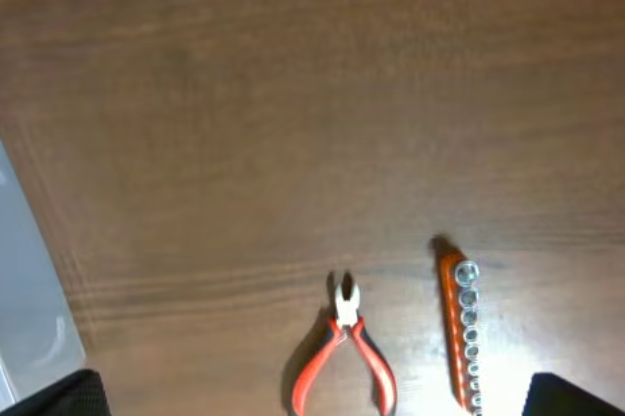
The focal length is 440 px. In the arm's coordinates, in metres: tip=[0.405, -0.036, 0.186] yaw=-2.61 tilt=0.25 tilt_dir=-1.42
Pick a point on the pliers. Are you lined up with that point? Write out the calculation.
Pliers: at (344, 323)
Where the gripper would land: (284, 229)
Error right in the picture ≈ 0.040 m
Error up in the picture ≈ -0.066 m
Picture right, in the arm's axes = (cos(yaw), sin(yaw)) = (cos(-2.61), sin(-2.61)) = (-0.862, -0.507)
Picture up, in the arm's axes = (-sin(yaw), cos(yaw)) = (0.507, -0.862)
Move = error right * picture right + error up * picture up = 0.040 * (-0.862, -0.507) + (-0.066) * (0.507, -0.862) = (-0.068, 0.037) m
Target = tip + move = (0.405, -0.036) + (-0.068, 0.037) = (0.337, 0.001) m
Length of the move = sqrt((-0.068)^2 + 0.037^2) = 0.077 m
Lined up (within 0.02 m)? 0.077 >= 0.02, so no
